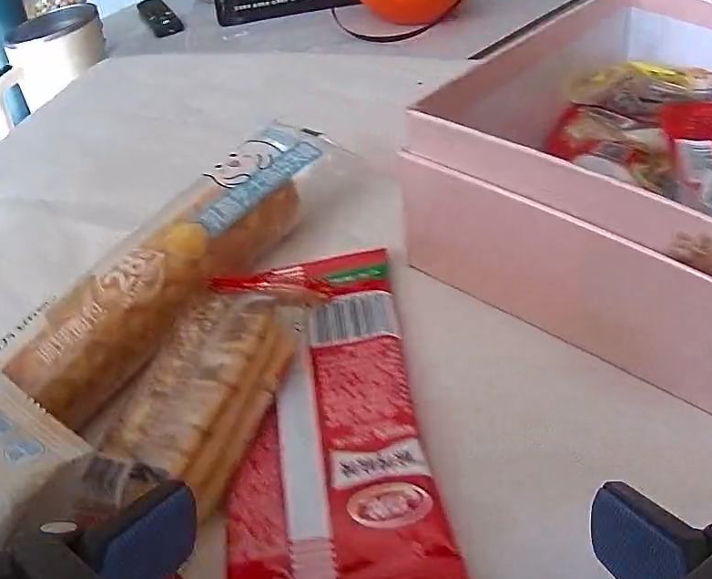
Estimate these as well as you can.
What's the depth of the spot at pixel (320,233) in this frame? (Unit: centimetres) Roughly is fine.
28
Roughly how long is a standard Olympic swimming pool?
50 metres
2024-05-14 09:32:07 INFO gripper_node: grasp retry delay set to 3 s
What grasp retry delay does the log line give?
3 seconds
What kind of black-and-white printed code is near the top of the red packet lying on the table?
Barcode
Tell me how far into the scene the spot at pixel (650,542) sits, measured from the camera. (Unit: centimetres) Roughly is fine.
10
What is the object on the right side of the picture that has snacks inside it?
It is an open pink box.
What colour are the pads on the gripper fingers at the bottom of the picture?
Blue
